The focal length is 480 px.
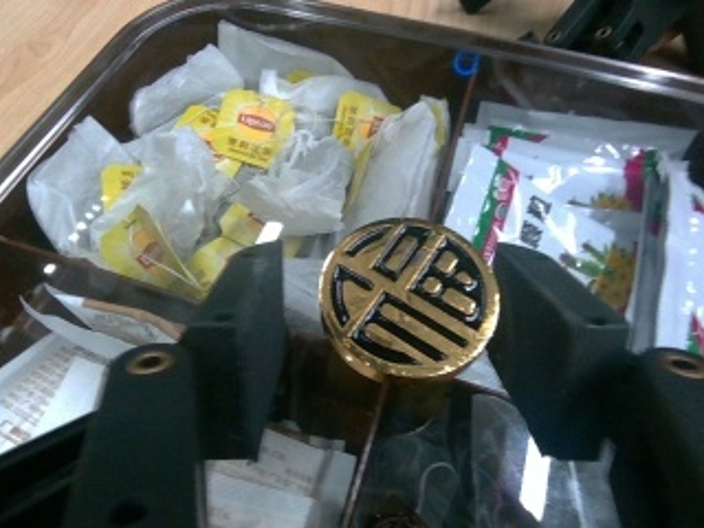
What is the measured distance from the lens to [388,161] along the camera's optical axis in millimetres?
157

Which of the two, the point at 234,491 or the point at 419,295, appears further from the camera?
the point at 234,491

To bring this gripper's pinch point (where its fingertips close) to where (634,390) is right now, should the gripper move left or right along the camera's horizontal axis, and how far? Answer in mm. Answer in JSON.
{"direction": "right", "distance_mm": 32}

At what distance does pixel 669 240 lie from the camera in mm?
132

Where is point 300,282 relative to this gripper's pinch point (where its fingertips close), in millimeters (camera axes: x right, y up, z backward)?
(-22, 2, -24)

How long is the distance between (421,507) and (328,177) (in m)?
0.095

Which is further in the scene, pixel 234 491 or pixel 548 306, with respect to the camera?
pixel 234 491

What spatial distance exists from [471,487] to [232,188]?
110 mm

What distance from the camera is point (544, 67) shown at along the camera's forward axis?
0.174 metres

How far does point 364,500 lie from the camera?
11.8 cm

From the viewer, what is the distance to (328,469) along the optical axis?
13.5 cm

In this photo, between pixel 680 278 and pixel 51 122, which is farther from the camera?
pixel 51 122

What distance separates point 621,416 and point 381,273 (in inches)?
1.61

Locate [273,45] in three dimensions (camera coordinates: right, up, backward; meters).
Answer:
(-0.032, 0.089, -0.194)

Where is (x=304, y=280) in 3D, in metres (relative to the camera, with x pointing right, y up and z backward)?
(-0.014, -0.005, -0.138)

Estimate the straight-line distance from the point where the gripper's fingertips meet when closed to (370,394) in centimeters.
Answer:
3.0

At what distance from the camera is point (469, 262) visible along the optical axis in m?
0.077

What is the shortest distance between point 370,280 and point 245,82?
157 millimetres

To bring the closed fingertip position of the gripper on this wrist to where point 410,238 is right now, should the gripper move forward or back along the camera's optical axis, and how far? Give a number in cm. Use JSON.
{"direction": "back", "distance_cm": 3.4}

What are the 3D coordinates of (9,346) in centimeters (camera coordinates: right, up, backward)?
(-11.1, -2.7, -15.2)

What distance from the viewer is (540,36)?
0.902 feet

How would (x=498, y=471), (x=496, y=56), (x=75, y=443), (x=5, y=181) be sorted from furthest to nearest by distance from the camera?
1. (x=496, y=56)
2. (x=5, y=181)
3. (x=498, y=471)
4. (x=75, y=443)

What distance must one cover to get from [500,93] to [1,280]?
185 millimetres

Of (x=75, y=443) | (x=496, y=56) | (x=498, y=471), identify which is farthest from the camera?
(x=496, y=56)

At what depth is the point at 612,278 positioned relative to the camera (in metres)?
0.141

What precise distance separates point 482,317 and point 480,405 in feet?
0.169

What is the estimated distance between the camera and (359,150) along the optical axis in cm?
18.2
